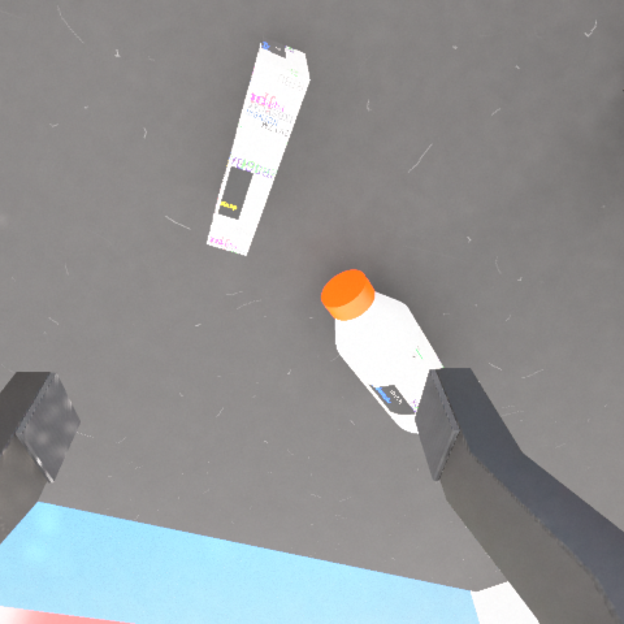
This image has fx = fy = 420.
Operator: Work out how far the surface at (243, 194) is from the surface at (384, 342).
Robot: 5 inches
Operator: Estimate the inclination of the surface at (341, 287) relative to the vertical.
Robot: 0°
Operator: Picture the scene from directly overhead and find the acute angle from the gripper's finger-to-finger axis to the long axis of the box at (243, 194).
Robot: 70°
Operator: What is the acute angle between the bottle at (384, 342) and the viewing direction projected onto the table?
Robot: 27°
